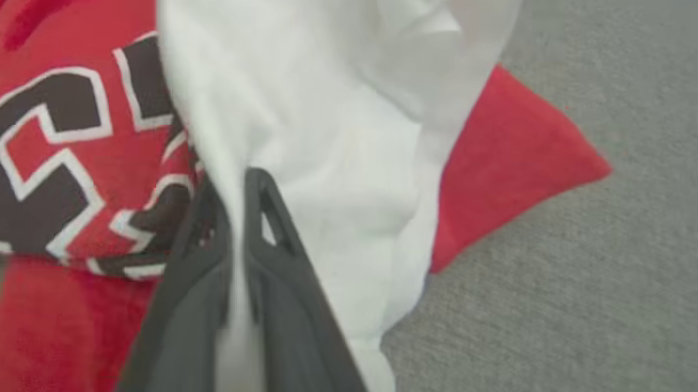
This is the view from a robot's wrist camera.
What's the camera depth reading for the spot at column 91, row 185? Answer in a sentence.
Relative to the camera, the spot at column 91, row 185 sits at a depth of 11.6 centimeters.
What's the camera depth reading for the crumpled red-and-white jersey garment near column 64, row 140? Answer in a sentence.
Relative to the camera, the crumpled red-and-white jersey garment near column 64, row 140 sits at a depth of 11.9 centimeters.
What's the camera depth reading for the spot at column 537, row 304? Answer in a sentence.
Relative to the camera, the spot at column 537, row 304 sits at a depth of 16.4 centimeters.
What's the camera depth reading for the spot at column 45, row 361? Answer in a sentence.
Relative to the camera, the spot at column 45, row 361 sits at a depth of 10.8 centimeters.
